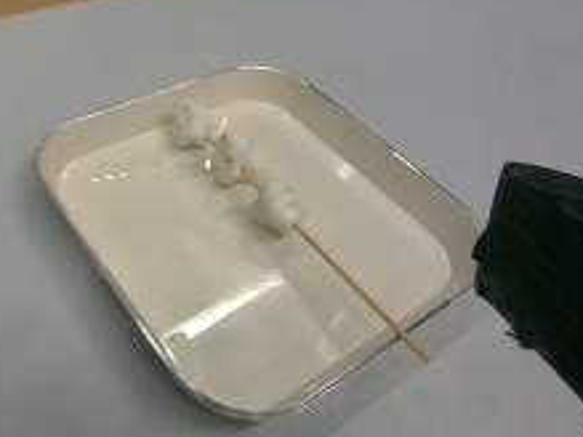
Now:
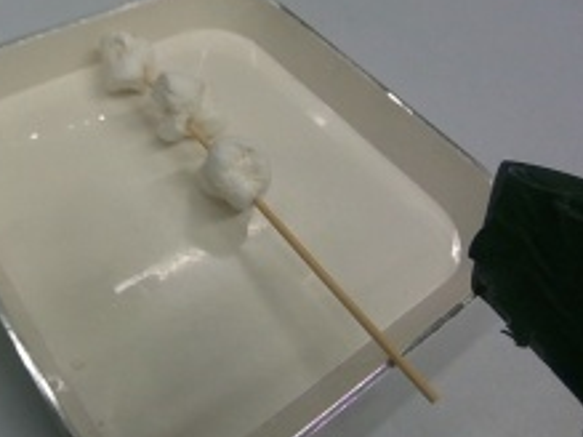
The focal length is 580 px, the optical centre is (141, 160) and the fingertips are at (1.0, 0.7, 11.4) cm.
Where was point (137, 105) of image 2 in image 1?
[200, 156]
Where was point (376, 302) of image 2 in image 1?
[389, 300]
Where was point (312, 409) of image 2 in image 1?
[343, 368]
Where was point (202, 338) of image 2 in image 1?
[260, 323]
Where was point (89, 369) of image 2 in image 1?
[181, 343]
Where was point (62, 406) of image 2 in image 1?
[173, 357]
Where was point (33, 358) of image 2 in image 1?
[148, 330]
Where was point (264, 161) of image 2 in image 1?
[301, 197]
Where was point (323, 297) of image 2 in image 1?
[349, 296]
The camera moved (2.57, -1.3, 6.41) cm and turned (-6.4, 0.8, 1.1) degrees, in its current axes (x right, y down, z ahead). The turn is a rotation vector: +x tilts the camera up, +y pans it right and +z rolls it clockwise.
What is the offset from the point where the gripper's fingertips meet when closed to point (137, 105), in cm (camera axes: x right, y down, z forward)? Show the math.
In image 1: (200, 156)
Lens distortion: small
Without the rotation = (200, 156) rotated by (6.4, -0.8, -1.1) degrees = (192, 90)
Parallax in x = 192 − 137 = 55 px
Pixels from centre = 192 − 141 = 51 px
Depth = (focal length × move right − pixels from centre × move ahead) ÷ parallax = (580 × 2.57 − 51 × 6.41) ÷ 55 = (1490.6 − 326.91) ÷ 55 = 1163.69 ÷ 55 = 21.2 cm
Right of the camera = (x − centre x) × depth ÷ focal length = (137 − 141) × 21.2 ÷ 580 = -0.1 cm
Down from the camera = (y − centre y) × depth ÷ focal length = (105 − 160) × 21.2 ÷ 580 = -2.0 cm
Offset = (right, down, depth) − fingertips = (-0.1, -2.0, 21.2) − (1.0, 0.7, 11.4) = (-1.1, -2.7, 9.8) cm
Between the fingers? no
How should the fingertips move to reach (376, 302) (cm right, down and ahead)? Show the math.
In image 1: (389, 300)
Lens distortion: small
Without the rotation = (389, 300) rotated by (6.4, -0.8, -1.1) degrees = (377, 228)
Parallax in y = 228 − 302 = -74 px
Pixels from centre = 228 − 160 = 68 px
Depth = (focal length × move down − pixels from centre × move ahead) ÷ parallax = (580 × (-1.3) − 68 × 6.41) ÷ (-74) = (-754 − 435.88) ÷ (-74) = -1189.88 ÷ (-74) = 16.1 cm
Right of the camera = (x − centre x) × depth ÷ focal length = (376 − 141) × 16.1 ÷ 580 = 6.5 cm
Down from the camera = (y − centre y) × depth ÷ focal length = (302 − 160) × 16.1 ÷ 580 = 3.9 cm
Offset = (right, down, depth) − fingertips = (6.5, 3.9, 16.1) − (1.0, 0.7, 11.4) = (5.5, 3.2, 4.7) cm
Between the fingers? no
